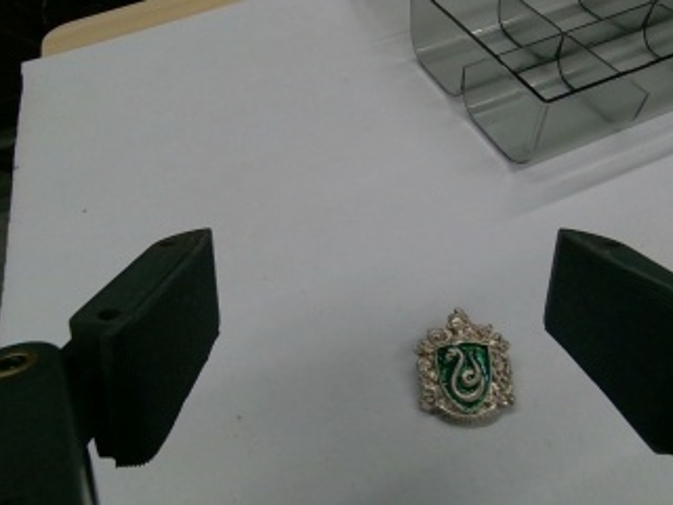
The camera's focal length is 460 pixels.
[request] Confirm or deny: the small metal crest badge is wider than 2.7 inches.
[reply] no
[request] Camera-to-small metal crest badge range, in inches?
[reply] 6.4 inches
